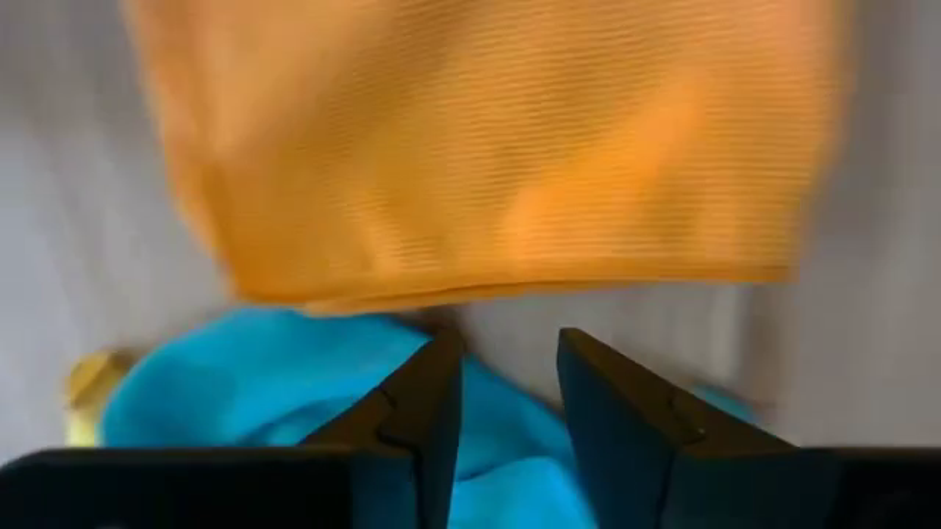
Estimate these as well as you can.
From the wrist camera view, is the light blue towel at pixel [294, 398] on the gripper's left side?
Yes

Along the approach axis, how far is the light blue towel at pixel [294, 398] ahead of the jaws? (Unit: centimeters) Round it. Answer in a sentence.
Looking down the gripper's axis, the fingertips are behind the light blue towel at pixel [294, 398] by 5 cm.

